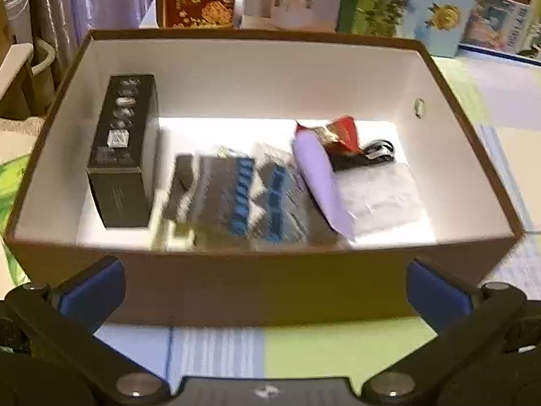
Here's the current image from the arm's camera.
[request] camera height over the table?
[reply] About 31.8cm.
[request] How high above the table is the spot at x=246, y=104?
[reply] About 2.6cm.
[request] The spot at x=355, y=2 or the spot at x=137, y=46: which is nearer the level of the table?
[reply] The spot at x=355, y=2.
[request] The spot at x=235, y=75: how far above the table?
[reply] About 6.4cm.
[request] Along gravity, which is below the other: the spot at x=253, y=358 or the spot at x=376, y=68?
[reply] The spot at x=253, y=358.
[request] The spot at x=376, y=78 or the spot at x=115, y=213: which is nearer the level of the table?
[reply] The spot at x=115, y=213.
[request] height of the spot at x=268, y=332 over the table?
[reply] About 0.0cm.
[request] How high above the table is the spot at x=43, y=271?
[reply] About 8.6cm.
